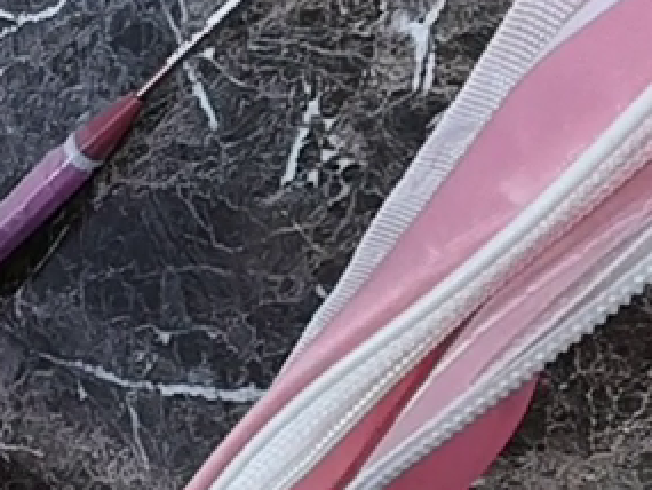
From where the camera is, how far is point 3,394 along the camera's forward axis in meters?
0.447

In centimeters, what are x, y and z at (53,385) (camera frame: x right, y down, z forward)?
(-15.0, 8.1, 41.6)

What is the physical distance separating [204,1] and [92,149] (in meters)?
0.098

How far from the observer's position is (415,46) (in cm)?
30.2

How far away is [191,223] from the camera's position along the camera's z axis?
0.365 meters

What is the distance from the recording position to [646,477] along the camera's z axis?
226 mm

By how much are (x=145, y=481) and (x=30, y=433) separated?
106mm

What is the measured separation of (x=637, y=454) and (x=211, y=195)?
0.715 feet

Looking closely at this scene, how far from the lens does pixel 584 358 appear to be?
0.245 m

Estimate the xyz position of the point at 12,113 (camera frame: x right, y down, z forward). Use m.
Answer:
(-0.210, -0.084, 0.490)

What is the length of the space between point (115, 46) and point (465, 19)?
0.224m

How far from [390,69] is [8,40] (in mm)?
335

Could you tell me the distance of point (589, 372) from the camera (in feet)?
0.797

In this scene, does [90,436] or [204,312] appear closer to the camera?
[204,312]

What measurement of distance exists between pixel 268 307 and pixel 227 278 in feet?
0.092

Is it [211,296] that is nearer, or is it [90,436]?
[211,296]

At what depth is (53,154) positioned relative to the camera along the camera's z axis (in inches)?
16.05

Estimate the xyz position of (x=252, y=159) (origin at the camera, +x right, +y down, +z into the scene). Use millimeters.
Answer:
(-33, -38, 347)

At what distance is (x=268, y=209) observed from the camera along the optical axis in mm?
336

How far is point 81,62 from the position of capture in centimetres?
44.7
